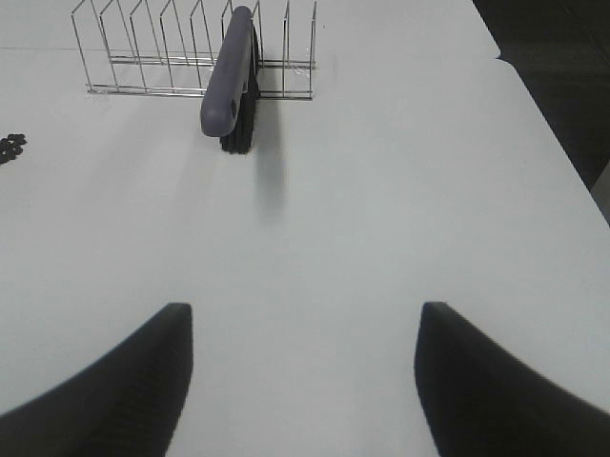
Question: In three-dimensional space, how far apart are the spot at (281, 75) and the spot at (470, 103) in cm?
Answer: 25.8 centimetres.

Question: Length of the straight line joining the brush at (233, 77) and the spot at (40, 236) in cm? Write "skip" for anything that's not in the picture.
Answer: 23.9 centimetres.

